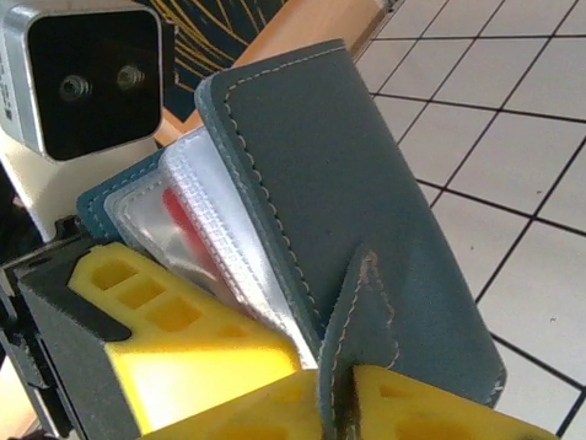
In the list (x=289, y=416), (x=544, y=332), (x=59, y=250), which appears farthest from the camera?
(x=544, y=332)

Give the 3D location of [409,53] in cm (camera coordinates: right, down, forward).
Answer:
(15.6, -22.3, 63.7)

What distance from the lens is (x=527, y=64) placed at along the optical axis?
1.567 ft

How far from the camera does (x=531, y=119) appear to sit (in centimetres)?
43.4

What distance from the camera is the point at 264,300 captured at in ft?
0.333

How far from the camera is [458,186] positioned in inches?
17.69

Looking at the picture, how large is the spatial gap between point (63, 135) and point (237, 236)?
0.076 m

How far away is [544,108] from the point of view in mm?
430

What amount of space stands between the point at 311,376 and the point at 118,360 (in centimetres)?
4.5

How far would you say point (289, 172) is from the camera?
97mm

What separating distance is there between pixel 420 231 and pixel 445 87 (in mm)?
476

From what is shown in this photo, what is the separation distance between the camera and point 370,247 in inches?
4.18

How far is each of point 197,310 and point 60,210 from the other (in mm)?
79

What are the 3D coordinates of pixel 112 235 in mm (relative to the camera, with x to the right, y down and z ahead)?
(-51, 4, 140)

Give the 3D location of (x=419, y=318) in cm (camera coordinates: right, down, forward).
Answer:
(3.0, 2.3, 11.3)

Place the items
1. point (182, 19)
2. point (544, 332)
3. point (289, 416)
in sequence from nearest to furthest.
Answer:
point (289, 416) < point (544, 332) < point (182, 19)

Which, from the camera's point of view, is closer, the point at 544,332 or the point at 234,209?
the point at 234,209

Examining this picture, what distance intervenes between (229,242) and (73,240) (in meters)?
0.076

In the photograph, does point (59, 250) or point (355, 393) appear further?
point (59, 250)

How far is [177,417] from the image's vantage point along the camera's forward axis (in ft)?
0.353

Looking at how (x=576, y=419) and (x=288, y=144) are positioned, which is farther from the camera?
(x=576, y=419)

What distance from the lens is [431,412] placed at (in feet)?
0.229

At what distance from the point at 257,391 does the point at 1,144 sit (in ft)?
0.408
